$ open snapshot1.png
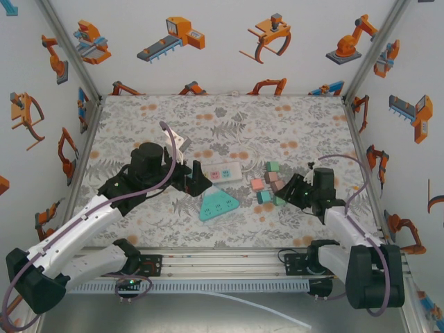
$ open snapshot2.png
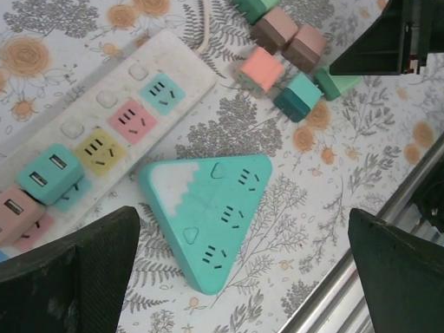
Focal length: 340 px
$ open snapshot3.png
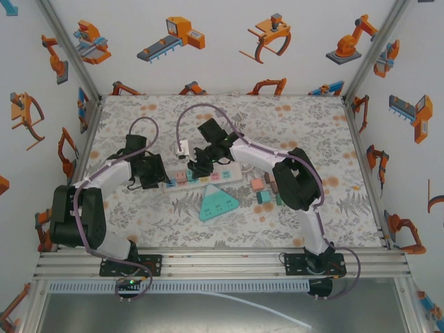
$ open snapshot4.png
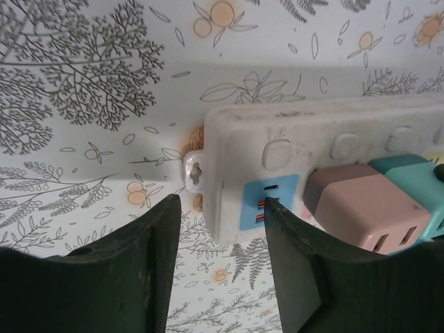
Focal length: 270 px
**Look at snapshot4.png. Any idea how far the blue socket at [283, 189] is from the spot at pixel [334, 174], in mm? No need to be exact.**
29

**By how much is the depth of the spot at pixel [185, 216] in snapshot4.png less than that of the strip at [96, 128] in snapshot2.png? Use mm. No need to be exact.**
136

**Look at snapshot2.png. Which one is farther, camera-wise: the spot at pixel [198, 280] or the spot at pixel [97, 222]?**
spot at pixel [198, 280]

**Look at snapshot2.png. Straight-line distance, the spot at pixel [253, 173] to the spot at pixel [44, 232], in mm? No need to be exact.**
196

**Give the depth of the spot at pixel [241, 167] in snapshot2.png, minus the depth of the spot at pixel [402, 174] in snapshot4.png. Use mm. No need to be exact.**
195

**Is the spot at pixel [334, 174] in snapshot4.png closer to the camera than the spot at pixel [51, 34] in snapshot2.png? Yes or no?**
Yes

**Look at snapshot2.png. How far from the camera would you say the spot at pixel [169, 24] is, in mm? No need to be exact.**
393

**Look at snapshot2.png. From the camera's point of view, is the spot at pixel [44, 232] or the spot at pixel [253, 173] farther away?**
spot at pixel [253, 173]

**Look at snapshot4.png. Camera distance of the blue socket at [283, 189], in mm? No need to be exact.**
151

